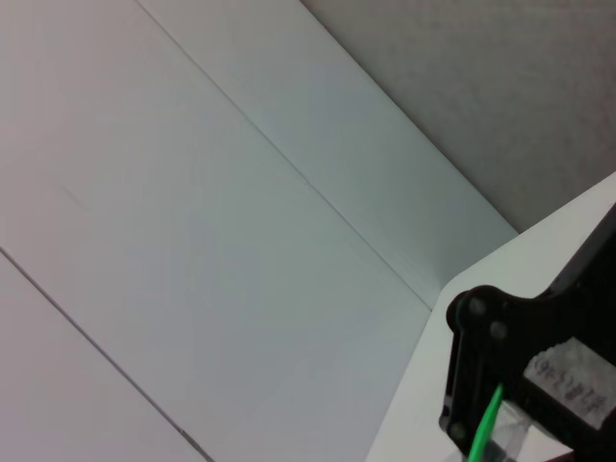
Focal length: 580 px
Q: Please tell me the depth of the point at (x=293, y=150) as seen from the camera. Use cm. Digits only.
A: 69.1
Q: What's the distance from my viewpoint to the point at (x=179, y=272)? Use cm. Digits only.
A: 52.8
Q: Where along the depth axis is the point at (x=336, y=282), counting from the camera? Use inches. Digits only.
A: 24.9
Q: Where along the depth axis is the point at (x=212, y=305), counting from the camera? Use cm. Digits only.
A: 53.2
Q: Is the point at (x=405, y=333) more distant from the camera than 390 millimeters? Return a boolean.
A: True
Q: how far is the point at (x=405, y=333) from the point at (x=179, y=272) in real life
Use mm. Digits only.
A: 273
